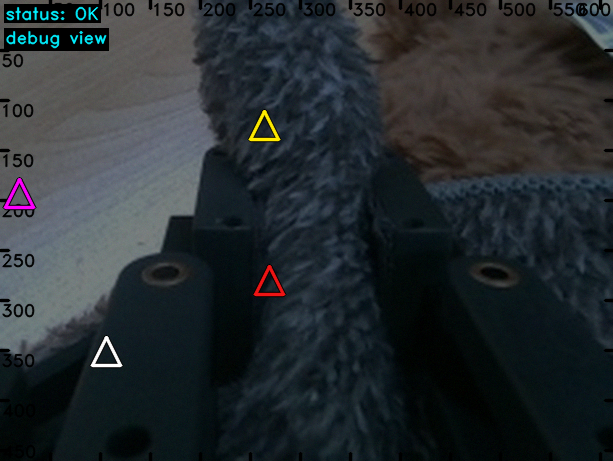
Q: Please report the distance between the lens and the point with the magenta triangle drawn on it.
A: The depth is 18.7 cm.
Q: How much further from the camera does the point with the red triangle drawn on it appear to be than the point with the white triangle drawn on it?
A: It's 2.6 cm farther away.
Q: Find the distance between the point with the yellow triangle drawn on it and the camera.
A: Maybe 9.8 cm.
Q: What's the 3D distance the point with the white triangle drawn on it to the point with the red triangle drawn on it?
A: I'd say 3.1 cm.
